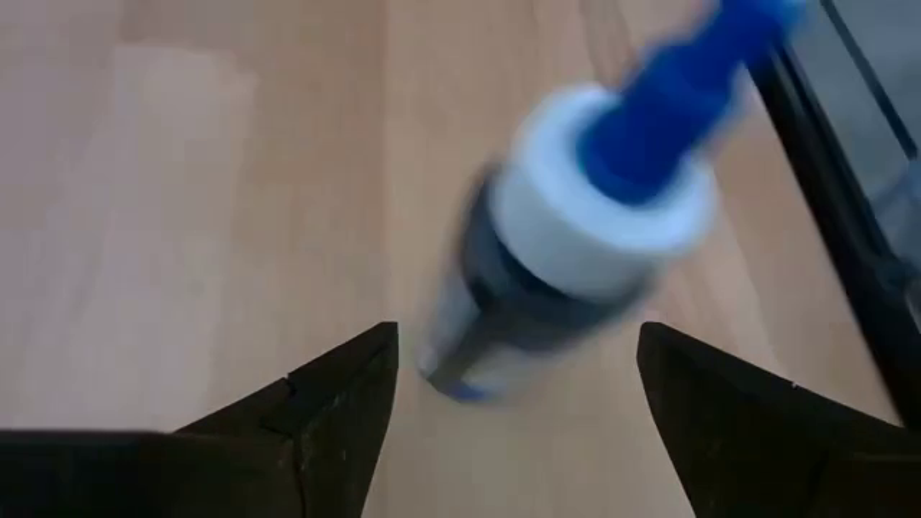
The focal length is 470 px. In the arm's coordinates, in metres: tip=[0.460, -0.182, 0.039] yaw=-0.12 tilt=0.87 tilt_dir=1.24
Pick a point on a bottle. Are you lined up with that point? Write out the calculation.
Bottle: at (593, 209)
Spot straight below the gripper: (507, 344)
Error right in the picture ≈ -0.007 m (measured in the arm's xy plane; from this camera angle, the point appears right of the landing spot)
Error up in the picture ≈ -0.001 m
Picture right, in the arm's axes = (cos(yaw), sin(yaw)) = (cos(-0.12), sin(-0.12)) = (0.993, -0.120)
Picture up, in the arm's axes = (-sin(yaw), cos(yaw)) = (0.120, 0.993)
Move = error right × picture right + error up × picture up = -0.007 × (0.993, -0.120) + (-0.001) × (0.120, 0.993) = (-0.007, 0.000) m
Target = tip + move = (0.460, -0.182) + (-0.007, 0.000) = (0.453, -0.182) m
Length of the move = √((-0.007)² + 0.000²) = 0.007 m
Lined up (within 0.02 m)? 0.007 < 0.02, so yes
